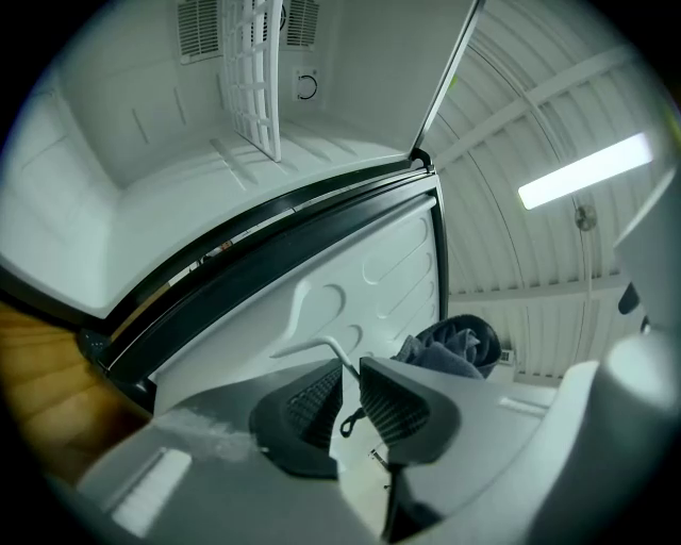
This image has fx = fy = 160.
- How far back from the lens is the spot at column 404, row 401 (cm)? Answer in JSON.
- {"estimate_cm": 6.1}
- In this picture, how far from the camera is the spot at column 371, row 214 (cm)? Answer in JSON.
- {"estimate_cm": 15.1}
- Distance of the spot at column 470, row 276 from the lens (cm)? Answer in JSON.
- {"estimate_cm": 184.9}
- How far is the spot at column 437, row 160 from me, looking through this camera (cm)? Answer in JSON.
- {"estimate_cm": 126.1}
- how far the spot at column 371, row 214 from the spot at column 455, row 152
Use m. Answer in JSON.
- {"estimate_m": 1.737}
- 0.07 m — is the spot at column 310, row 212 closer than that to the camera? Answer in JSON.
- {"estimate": false}
